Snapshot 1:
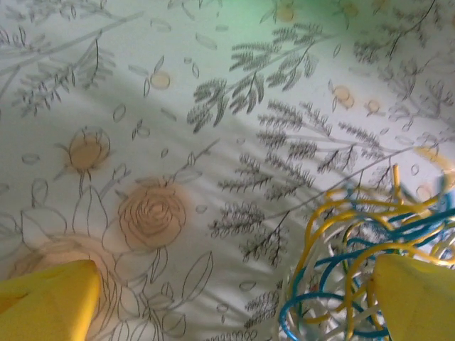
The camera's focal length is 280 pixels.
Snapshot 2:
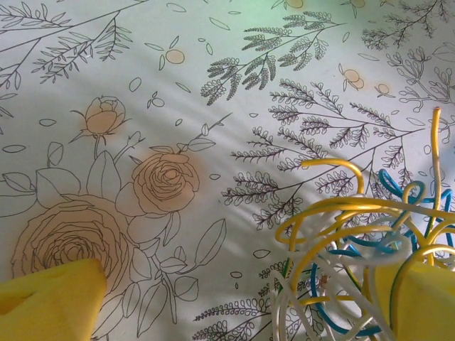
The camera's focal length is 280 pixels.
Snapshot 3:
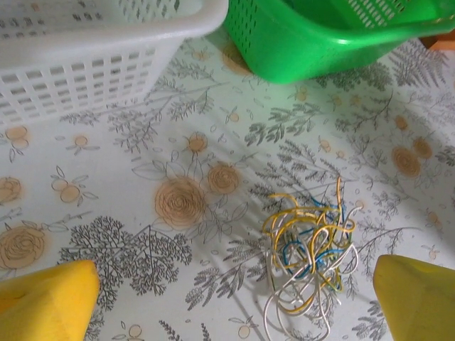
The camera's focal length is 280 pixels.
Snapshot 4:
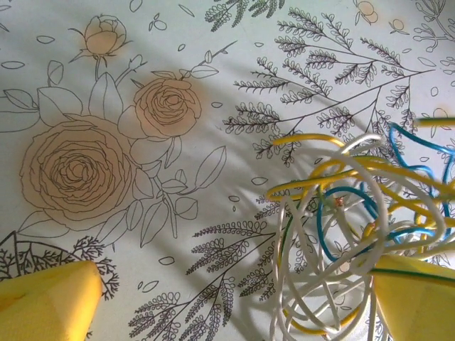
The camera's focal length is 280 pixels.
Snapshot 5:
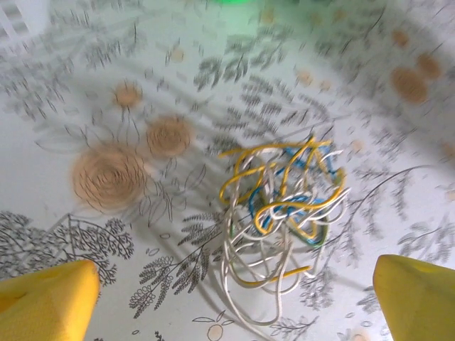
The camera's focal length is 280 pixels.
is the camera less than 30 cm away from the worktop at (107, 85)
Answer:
Yes.
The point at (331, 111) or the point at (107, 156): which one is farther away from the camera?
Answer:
The point at (331, 111).
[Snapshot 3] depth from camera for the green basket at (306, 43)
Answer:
21.8 cm.
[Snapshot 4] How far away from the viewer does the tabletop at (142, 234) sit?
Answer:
10.1 cm.
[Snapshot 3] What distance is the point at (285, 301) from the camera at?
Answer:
20.2 cm.
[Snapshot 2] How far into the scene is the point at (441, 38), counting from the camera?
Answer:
18.8 cm.
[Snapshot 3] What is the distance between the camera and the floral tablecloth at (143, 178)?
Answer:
21.4 cm.
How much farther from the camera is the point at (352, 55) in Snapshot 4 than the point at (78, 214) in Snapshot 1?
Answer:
3.1 cm.
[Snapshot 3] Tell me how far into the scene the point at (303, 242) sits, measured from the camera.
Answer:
21.7 cm.
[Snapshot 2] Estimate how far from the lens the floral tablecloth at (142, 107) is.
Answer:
12.3 cm.
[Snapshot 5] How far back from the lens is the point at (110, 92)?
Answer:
17.5 cm.
